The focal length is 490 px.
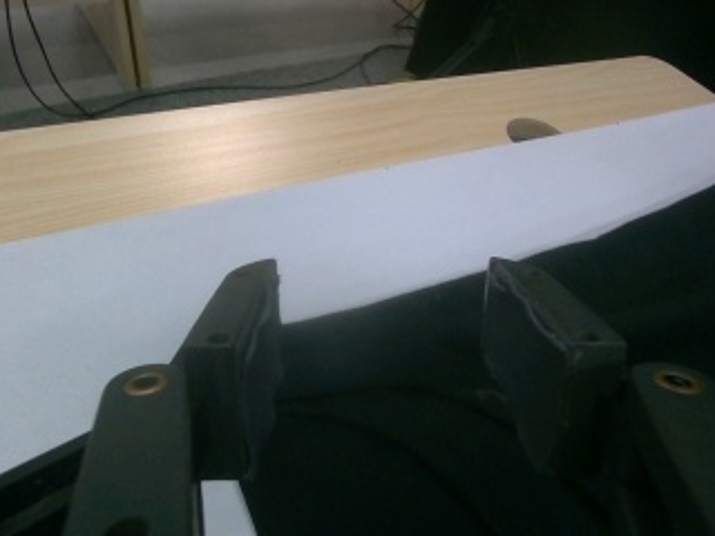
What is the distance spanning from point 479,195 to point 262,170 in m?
0.122

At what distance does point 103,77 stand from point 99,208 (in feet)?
4.280

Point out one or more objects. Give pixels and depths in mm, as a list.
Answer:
- cloth (711,257): 245 mm

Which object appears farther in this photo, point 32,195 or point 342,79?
point 342,79

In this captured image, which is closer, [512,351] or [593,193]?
[512,351]

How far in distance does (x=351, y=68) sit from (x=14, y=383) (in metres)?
1.603

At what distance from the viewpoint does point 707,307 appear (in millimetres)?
215

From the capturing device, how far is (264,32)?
1620mm

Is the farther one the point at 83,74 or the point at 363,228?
the point at 83,74

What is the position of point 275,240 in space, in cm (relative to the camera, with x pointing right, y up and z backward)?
(-3.7, 1.3, -21.7)

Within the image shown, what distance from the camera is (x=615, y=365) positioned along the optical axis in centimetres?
6.9

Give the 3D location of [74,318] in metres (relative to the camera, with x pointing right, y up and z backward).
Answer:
(-0.104, -0.019, -0.173)

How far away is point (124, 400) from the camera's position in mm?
62

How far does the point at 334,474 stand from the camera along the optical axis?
15.2 centimetres

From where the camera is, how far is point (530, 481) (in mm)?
151

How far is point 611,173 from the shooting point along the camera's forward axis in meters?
0.311

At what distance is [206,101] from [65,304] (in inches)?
50.78

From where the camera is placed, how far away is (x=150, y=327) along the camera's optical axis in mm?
178
